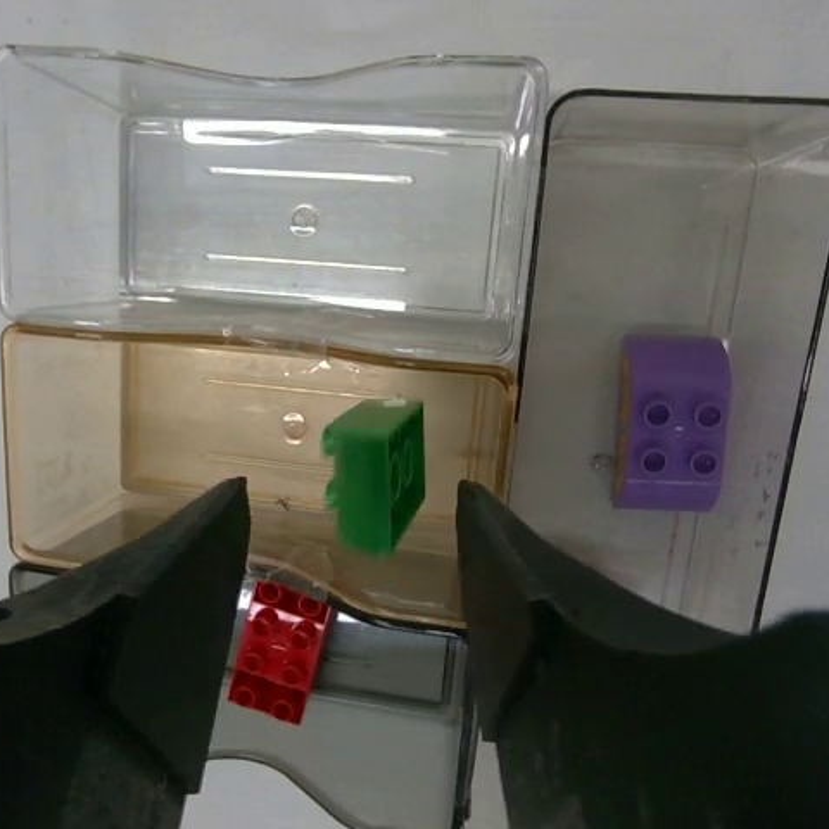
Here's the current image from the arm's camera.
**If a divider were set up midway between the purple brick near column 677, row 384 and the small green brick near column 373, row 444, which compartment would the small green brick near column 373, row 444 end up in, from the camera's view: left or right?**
left

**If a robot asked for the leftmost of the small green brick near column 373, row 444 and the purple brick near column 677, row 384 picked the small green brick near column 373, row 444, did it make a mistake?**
no

